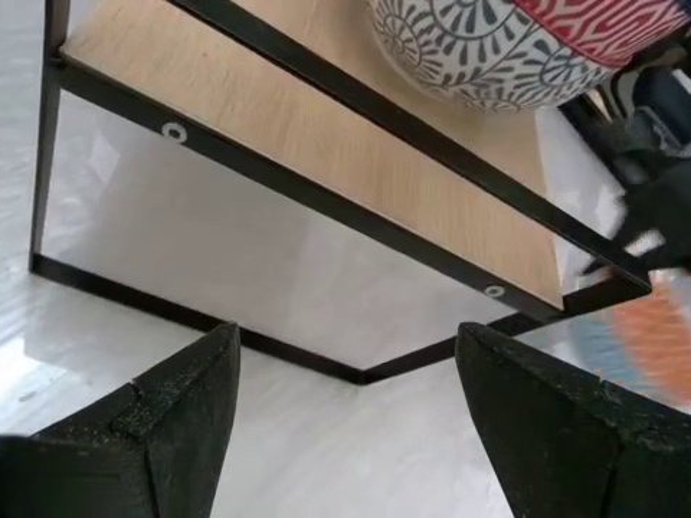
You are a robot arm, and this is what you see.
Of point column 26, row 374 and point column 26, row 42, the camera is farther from point column 26, row 42.
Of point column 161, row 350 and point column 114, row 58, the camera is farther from point column 161, row 350.
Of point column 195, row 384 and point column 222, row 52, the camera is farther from point column 222, row 52.
